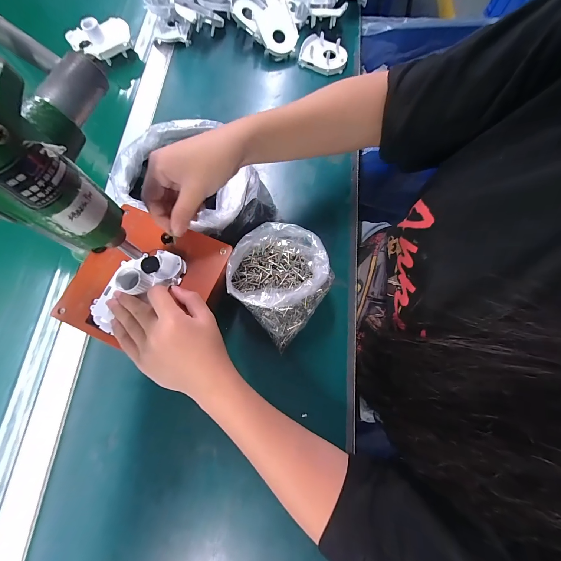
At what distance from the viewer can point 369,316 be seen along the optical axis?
35.5 centimetres

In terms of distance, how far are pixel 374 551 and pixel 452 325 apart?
0.195m

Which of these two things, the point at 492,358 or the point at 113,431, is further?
the point at 113,431

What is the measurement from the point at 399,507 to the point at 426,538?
2.3 cm

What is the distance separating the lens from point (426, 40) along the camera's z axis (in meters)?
0.716

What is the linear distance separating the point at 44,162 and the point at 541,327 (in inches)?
11.95

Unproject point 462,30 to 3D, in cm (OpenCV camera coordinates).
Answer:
(48.2, -66.3, 69.8)

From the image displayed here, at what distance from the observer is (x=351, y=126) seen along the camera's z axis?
0.987 feet

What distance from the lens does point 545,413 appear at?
144 mm

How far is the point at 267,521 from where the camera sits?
0.295 metres

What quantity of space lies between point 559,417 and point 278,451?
0.206 metres

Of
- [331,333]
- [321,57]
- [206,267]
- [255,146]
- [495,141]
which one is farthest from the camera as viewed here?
[321,57]

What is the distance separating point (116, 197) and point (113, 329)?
0.566 feet

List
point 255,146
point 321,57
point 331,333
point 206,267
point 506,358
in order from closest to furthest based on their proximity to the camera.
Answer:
1. point 506,358
2. point 255,146
3. point 206,267
4. point 331,333
5. point 321,57

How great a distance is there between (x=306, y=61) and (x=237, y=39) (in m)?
0.140

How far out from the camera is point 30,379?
0.343 m

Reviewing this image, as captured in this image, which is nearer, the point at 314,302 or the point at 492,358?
the point at 492,358

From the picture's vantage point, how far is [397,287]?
10.61 inches

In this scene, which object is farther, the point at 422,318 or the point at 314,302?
the point at 314,302

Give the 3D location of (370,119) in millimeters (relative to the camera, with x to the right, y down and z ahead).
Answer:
(103, -183, 301)

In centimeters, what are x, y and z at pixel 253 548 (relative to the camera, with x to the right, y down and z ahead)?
(-3.0, 29.4, 28.9)

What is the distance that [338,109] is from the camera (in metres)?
0.291

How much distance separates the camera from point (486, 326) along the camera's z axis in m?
0.186
